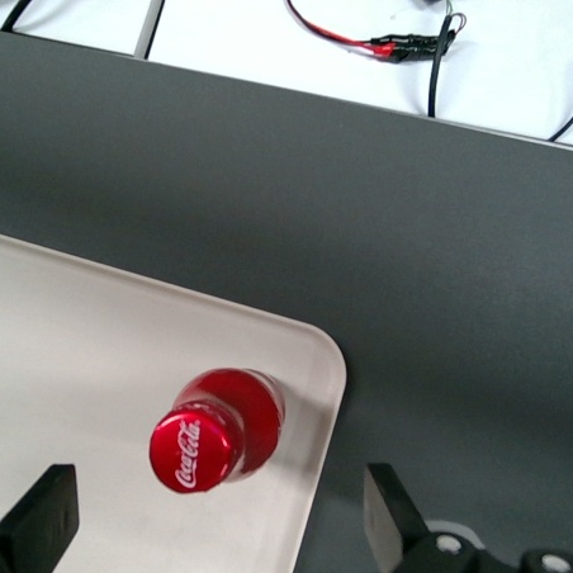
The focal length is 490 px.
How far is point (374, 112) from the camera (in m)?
0.354
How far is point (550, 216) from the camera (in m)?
0.335
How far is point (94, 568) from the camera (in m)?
0.324
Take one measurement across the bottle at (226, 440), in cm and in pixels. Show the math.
Real size ≈ 4.6 cm
Edge pixels: (179, 393), (255, 469)
Size in pixels = √((255 − 179)² + (469 − 393)²) = 107 px
